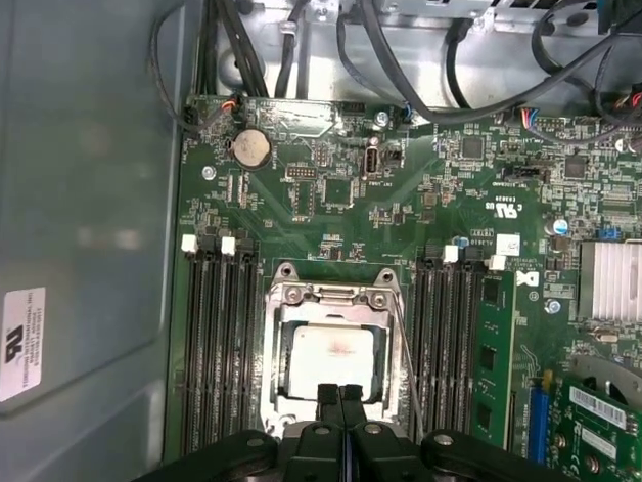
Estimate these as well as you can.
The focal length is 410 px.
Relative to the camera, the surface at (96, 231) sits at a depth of 15.0 centimetres.
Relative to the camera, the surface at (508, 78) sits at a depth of 24.2 centimetres.
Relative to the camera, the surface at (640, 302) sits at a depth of 21.5 centimetres.
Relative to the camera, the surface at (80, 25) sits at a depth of 13.4 centimetres.
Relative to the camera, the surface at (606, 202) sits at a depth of 22.6 centimetres.
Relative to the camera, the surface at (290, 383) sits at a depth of 21.5 centimetres.
